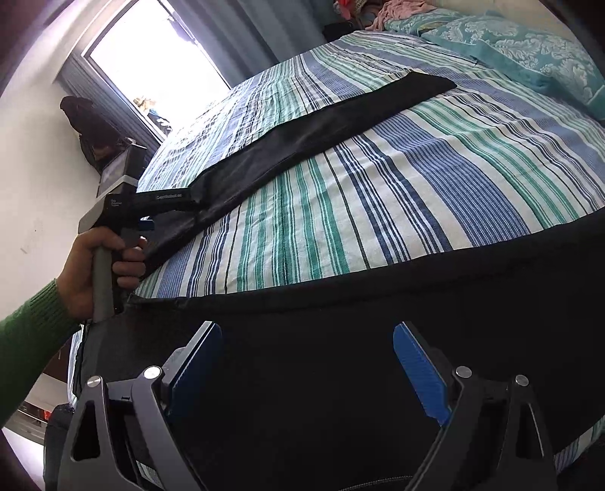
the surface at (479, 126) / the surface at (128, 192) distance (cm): 41.5
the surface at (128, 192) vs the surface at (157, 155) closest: surface at (128, 192)
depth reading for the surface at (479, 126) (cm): 18.2
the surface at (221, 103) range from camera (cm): 100.5
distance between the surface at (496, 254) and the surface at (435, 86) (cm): 34.1
